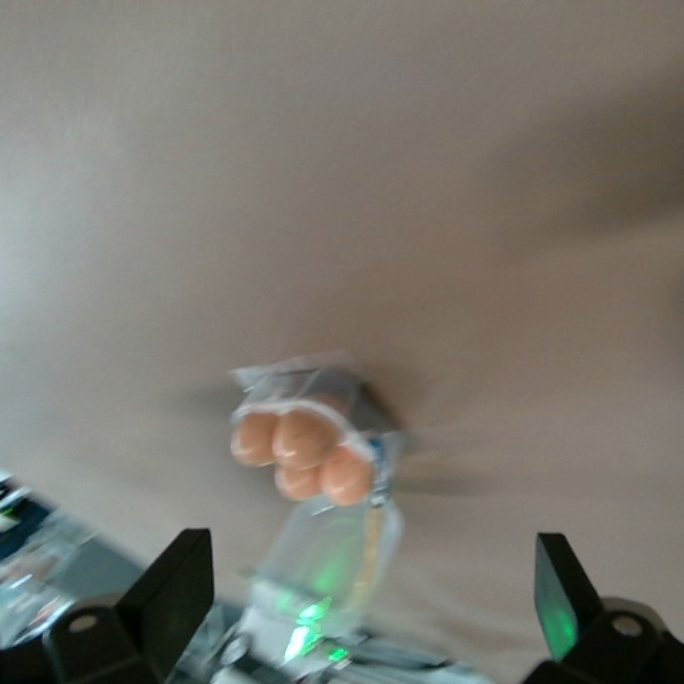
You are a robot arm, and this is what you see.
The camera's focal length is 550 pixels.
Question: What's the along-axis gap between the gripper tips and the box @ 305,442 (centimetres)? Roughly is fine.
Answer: 19cm

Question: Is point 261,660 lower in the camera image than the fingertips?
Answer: Yes

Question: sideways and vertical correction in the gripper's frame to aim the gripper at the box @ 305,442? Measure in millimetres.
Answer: Left by 58mm, down by 26mm

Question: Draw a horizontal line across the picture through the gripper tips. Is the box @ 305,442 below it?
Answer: No

